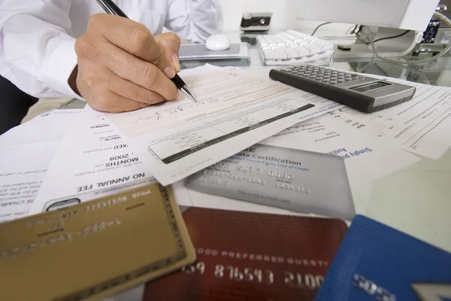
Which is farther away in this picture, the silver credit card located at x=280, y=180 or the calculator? the calculator
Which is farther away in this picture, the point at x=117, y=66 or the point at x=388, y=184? the point at x=117, y=66
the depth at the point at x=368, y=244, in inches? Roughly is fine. approximately 5 in
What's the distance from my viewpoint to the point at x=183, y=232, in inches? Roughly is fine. approximately 5 in
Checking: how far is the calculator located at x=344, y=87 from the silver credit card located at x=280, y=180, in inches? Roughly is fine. approximately 5 in
